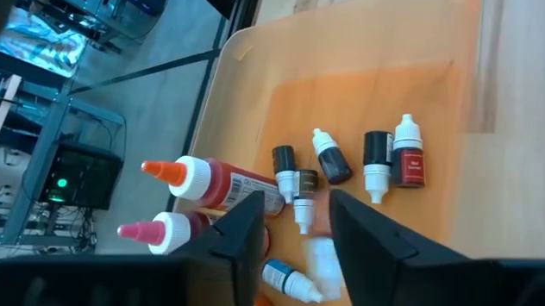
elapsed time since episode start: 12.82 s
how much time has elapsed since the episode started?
12.82 s
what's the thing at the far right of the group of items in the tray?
It's a small dark bottle with a red label and a white cap.
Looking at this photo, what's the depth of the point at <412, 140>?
17.2 cm
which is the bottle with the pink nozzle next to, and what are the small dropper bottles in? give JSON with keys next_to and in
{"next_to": "bottle with the orange nozzle", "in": "tray"}
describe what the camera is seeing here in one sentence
A dark two-fingered gripper is over an orange-toned tray holding several small dropper bottles and a couple of larger squeeze bottles.
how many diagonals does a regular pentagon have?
A regular pentagon has five diagonals.
